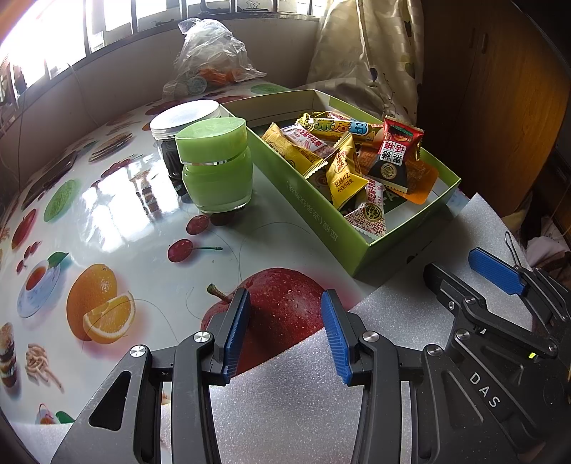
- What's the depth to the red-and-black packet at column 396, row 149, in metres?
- The depth is 0.154 metres.
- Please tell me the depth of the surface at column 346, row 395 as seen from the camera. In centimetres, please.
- About 8.9 centimetres.
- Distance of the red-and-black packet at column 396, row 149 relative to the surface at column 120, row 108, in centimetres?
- Approximately 64.0 centimetres.
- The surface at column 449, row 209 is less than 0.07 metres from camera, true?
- No.
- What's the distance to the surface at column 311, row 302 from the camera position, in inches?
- Its depth is about 5.0 inches.
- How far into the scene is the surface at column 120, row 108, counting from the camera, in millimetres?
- I'd say 382 millimetres.
